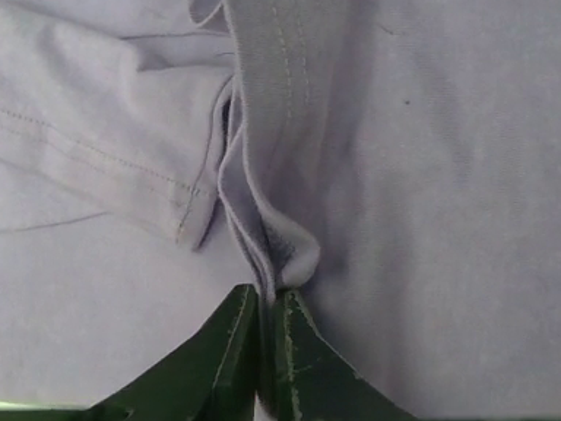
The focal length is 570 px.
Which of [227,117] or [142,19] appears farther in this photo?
[142,19]

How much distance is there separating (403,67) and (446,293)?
69 millimetres

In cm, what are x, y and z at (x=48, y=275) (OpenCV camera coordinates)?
(-9.4, 2.6, 23.4)

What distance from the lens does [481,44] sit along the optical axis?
0.17 m

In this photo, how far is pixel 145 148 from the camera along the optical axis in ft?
0.62

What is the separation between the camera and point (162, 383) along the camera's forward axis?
0.281ft

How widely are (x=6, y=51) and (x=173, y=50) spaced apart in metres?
0.06

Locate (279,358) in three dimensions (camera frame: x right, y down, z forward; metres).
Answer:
(0.000, 0.026, 0.099)

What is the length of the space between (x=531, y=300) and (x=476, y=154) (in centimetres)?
4.6

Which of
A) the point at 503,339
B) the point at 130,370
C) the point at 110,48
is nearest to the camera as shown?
the point at 503,339

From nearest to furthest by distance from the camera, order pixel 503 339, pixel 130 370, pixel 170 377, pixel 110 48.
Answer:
pixel 170 377
pixel 503 339
pixel 110 48
pixel 130 370

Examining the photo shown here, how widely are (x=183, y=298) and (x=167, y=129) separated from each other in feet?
0.21

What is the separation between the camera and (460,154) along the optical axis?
0.17m

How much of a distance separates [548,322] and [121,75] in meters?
0.16

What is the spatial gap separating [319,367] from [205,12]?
141 mm

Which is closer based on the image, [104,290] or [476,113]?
[476,113]

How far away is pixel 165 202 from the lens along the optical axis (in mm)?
188

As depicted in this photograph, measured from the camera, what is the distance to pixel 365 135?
0.564 ft

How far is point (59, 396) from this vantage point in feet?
0.77

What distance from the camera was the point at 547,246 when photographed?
0.532ft

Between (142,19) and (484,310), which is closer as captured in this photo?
(484,310)

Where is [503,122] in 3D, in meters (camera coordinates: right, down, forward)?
(0.066, -0.026, 0.166)

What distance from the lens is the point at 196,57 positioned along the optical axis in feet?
0.67
